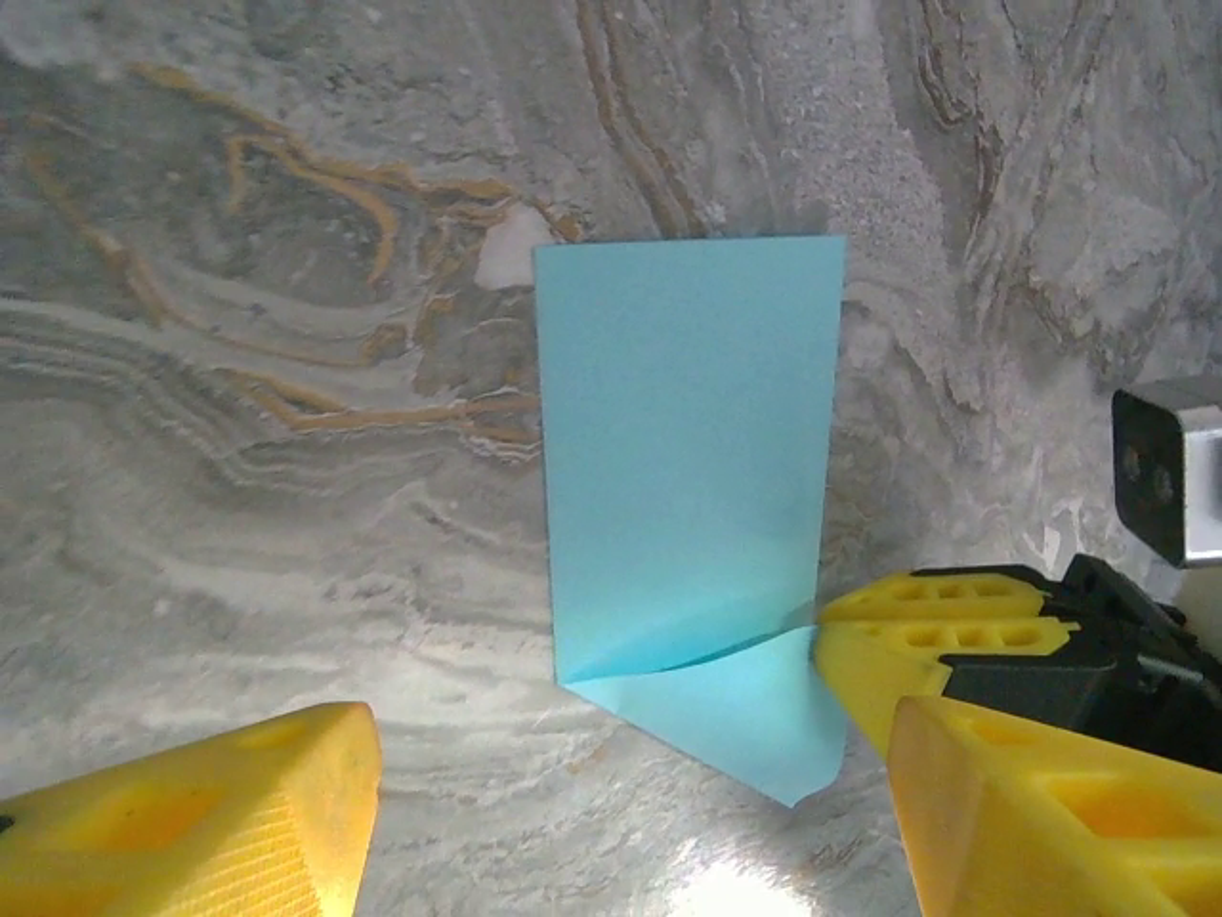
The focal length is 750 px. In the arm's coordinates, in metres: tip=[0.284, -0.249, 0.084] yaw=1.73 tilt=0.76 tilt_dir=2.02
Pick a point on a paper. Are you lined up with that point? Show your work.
Paper: at (690, 352)
Spot straight below the gripper: (382, 574)
Gap right in the picture ≈ 0.083 m
Gap up in the picture ≈ 0.036 m
Picture right, in the arm's axes = (cos(yaw), sin(yaw)) = (cos(1.73), sin(1.73)) = (-0.159, 0.987)
Picture up, in the arm's axes = (-sin(yaw), cos(yaw)) = (-0.987, -0.159)
Move = gap right * picture right + gap up * picture up = 0.083 * (-0.159, 0.987) + 0.036 * (-0.987, -0.159) = (-0.049, 0.076) m
New position = tip + move = (0.284, -0.249) + (-0.049, 0.076) = (0.235, -0.173) m
Length of the move = sqrt((-0.049)^2 + 0.076^2) = 0.090 m
Lined up (within 0.02 m)? 0.090 >= 0.02, so no
